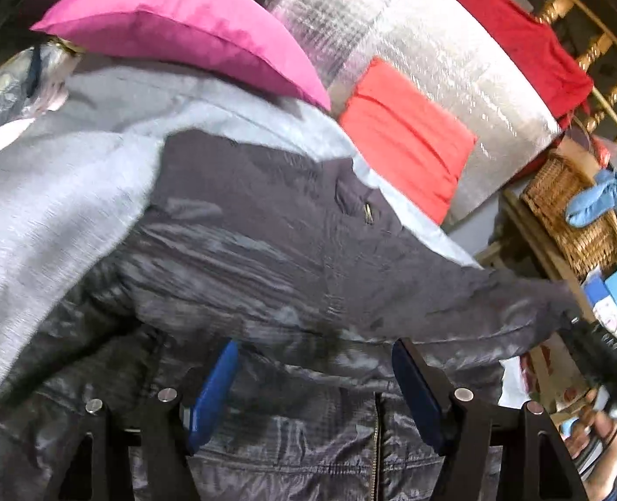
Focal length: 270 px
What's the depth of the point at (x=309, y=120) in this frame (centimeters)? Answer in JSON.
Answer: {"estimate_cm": 43.2}
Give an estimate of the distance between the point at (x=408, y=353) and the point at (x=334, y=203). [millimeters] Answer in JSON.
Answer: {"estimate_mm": 265}
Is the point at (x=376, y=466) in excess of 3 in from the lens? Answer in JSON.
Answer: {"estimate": true}
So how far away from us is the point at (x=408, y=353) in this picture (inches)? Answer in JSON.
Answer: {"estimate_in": 3.7}
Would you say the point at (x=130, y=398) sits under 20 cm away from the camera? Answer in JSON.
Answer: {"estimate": true}
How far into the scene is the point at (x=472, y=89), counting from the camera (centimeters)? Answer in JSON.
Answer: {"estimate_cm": 63.5}
